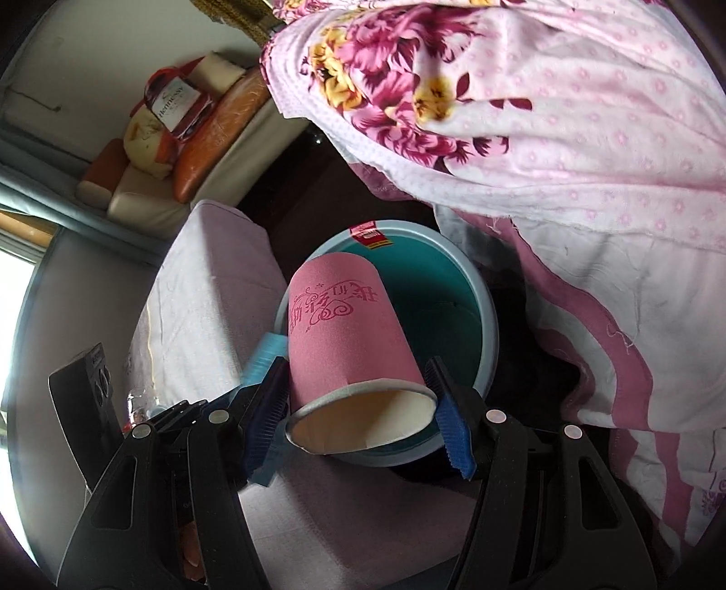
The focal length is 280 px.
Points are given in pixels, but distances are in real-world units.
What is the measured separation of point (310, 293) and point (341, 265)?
2.2cm

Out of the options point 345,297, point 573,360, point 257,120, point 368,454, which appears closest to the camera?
point 345,297

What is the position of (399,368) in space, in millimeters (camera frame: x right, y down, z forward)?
(14, 25, 91)

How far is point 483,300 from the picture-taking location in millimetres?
201

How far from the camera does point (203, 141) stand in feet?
2.99

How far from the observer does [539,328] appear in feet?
0.99

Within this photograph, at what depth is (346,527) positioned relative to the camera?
0.18 metres

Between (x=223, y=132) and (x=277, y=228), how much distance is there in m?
0.48

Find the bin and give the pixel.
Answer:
[454, 327]

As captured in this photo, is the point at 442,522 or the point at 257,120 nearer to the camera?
the point at 442,522

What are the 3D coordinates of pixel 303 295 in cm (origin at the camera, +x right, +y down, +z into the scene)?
(-2.6, 0.1, 12.8)

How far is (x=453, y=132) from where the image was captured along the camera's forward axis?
0.12 m

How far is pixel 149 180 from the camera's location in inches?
37.60

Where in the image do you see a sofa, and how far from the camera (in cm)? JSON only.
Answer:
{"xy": [144, 199], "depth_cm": 84.0}

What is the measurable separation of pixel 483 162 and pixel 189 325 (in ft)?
1.28

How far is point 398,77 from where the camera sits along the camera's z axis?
0.539 feet

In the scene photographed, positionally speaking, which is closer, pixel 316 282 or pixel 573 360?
pixel 316 282

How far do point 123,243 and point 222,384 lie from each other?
1.08 m

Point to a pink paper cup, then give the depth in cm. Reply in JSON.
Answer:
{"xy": [345, 327], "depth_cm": 10.4}

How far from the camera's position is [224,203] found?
104.9 centimetres
